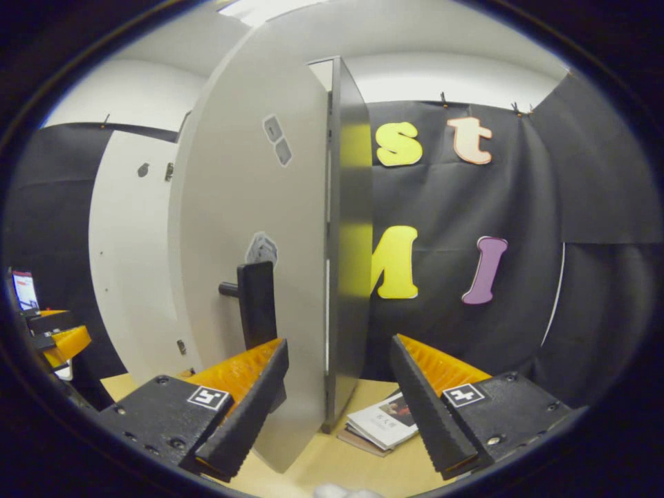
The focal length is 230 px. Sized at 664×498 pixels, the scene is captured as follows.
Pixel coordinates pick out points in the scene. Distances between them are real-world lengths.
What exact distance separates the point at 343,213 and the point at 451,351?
80.9cm

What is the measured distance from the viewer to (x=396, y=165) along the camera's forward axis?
815mm

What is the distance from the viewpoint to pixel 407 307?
802 millimetres

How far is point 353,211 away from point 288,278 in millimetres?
217

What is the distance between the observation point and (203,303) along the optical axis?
13.0cm

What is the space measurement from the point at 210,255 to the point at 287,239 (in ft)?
0.342

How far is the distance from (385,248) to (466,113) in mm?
813

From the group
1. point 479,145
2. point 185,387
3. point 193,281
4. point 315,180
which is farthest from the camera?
point 479,145

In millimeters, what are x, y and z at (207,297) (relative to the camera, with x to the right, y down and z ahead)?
(-87, 38, 134)

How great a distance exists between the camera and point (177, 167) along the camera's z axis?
0.110 meters

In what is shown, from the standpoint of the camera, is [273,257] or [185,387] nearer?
[185,387]

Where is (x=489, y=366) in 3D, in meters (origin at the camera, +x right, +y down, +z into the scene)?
(0.683, 0.573, 0.639)

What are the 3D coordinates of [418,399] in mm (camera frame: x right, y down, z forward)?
(41, 80, 75)

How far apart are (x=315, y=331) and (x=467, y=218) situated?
715 mm

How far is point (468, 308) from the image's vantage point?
70.4 centimetres

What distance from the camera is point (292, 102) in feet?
0.713

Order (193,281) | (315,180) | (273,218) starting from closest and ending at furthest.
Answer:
(193,281) < (273,218) < (315,180)

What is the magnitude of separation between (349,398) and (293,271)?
0.553m

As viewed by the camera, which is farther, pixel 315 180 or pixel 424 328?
pixel 424 328

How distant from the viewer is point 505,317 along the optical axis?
2.071ft

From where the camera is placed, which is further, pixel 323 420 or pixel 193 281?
pixel 323 420

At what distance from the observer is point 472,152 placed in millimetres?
675

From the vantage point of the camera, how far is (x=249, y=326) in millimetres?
123
